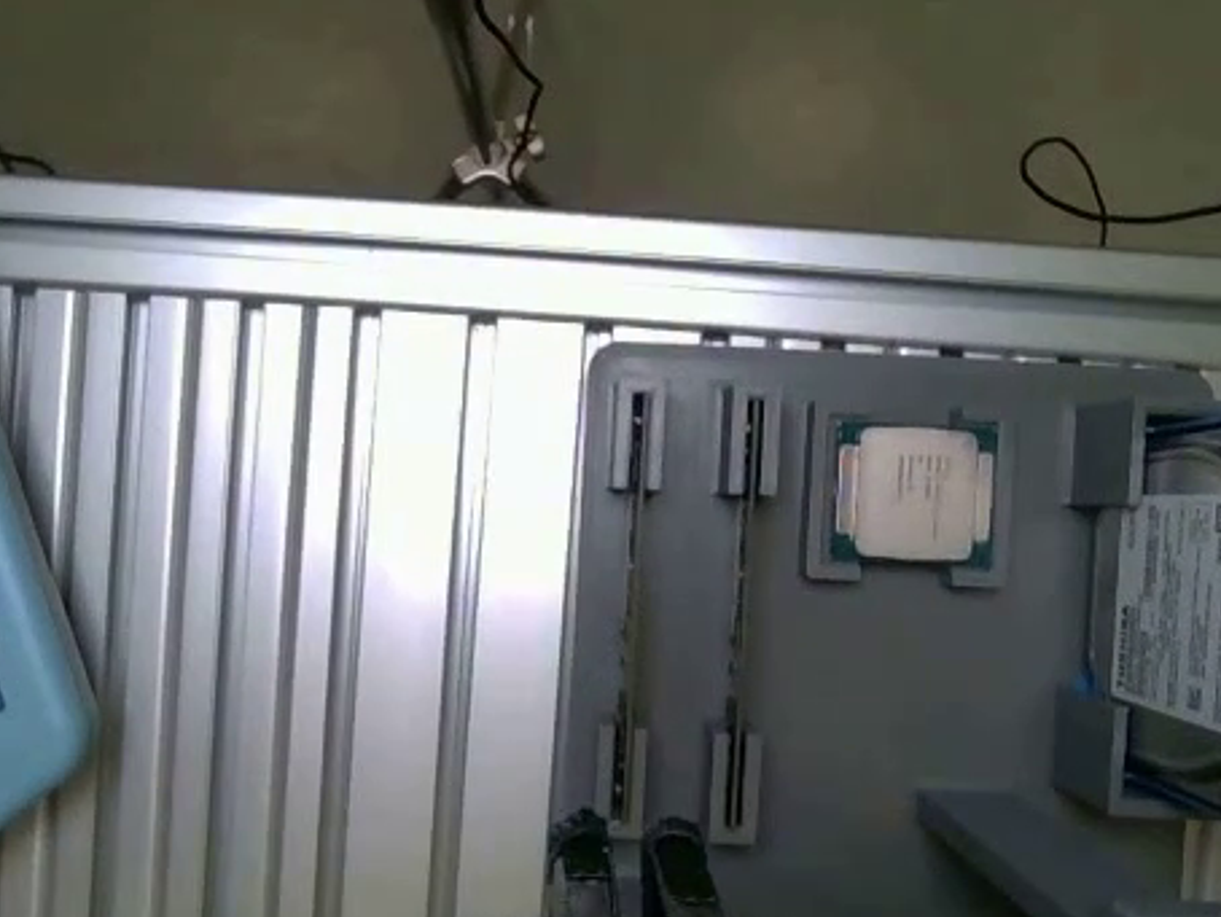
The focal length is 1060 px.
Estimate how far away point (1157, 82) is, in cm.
118.4
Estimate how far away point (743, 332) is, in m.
0.358
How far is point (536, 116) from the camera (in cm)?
119.5
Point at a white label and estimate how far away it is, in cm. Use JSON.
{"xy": [1198, 555], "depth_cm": 28.2}
